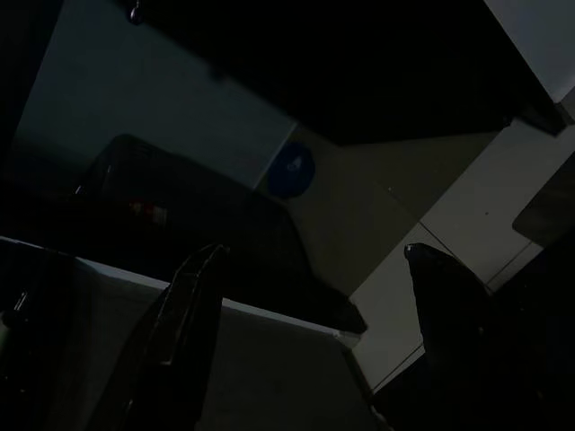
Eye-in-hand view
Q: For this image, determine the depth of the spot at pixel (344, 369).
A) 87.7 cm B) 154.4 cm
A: A
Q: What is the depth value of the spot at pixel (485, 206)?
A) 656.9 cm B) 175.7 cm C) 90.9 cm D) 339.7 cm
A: C
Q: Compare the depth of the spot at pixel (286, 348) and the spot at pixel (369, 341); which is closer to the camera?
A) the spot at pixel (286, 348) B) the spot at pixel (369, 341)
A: A
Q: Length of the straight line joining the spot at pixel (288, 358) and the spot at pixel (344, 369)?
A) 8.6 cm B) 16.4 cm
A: B
